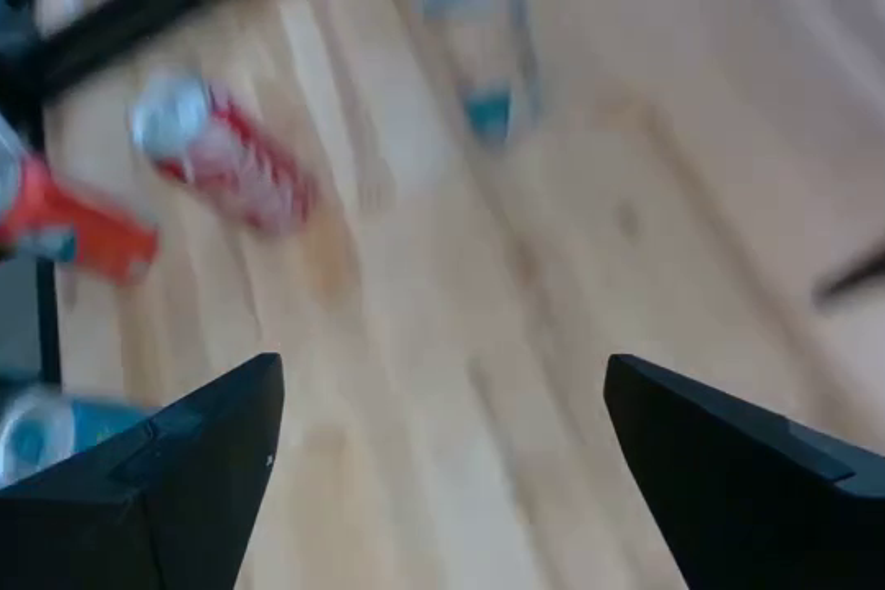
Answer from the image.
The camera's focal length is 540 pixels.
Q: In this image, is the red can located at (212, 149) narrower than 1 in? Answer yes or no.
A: No
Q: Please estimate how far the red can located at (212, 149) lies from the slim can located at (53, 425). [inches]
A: 6.4
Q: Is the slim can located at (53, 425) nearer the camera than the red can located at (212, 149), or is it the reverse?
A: slim can
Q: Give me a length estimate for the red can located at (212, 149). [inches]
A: 5.0
